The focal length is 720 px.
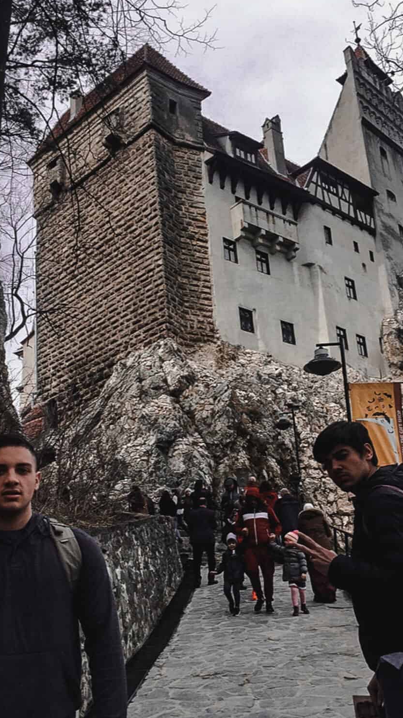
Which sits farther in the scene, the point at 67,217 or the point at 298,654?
the point at 67,217

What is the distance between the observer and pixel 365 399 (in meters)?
13.1

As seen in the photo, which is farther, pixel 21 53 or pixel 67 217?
pixel 67 217

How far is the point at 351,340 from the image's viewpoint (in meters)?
33.1

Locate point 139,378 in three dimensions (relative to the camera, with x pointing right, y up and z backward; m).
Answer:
(-2.18, -0.68, -25.16)

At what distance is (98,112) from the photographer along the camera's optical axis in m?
11.3

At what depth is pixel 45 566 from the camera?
208 cm

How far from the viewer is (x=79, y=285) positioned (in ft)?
97.3

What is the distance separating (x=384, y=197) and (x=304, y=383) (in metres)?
14.4

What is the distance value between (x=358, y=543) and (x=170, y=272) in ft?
80.7

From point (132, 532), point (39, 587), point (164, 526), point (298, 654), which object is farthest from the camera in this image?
point (164, 526)

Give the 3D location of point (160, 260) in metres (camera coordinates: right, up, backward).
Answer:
(-1.50, 3.59, -26.44)

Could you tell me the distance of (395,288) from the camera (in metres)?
36.6

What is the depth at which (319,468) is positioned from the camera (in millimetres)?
28203

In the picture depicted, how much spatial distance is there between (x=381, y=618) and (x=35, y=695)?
1165 millimetres

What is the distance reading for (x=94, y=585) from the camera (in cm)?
213

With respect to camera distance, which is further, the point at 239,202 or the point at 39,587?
the point at 239,202

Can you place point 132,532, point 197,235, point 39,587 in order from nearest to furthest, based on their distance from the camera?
point 39,587 → point 132,532 → point 197,235

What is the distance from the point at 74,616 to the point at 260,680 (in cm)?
461

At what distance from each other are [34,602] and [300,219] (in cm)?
3226

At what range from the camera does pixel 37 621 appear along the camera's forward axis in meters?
2.00

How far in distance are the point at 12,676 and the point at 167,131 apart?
28.8 m

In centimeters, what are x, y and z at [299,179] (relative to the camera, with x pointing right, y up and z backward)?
(488, 894, -3618)
